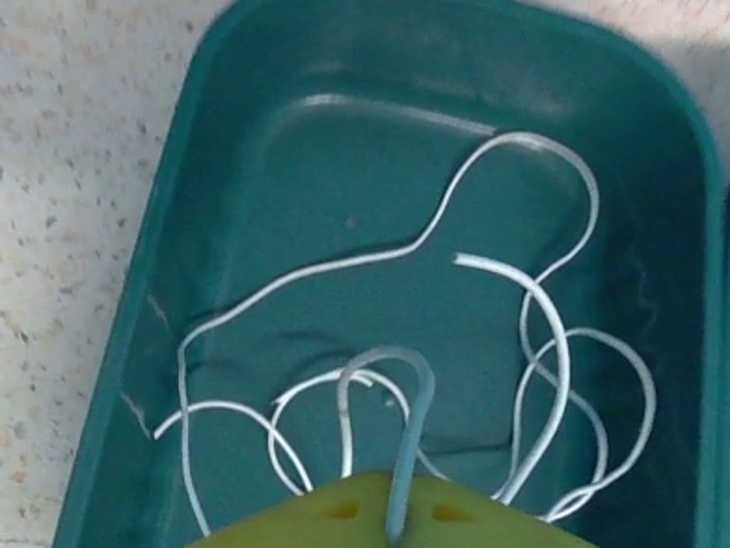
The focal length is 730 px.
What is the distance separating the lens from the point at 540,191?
10.87 inches

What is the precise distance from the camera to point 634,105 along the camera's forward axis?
0.239m

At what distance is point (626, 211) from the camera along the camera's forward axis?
0.848 ft

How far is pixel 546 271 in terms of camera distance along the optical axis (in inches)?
10.55

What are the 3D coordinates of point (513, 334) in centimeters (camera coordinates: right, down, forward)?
(5.4, 2.2, 26.2)

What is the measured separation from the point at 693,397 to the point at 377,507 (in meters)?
0.155

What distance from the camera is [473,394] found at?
25.5 centimetres

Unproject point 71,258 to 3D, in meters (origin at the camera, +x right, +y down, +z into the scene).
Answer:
(-0.100, -0.006, 0.251)

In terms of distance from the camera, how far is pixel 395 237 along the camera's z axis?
0.868 ft

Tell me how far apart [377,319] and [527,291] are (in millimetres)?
57

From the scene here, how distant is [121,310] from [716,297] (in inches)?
6.53

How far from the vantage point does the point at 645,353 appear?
232 mm

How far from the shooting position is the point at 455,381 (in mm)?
256

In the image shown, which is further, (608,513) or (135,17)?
(135,17)

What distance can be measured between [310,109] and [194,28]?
0.188 feet

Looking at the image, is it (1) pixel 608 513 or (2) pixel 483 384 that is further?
(2) pixel 483 384

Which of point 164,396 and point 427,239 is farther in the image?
point 427,239
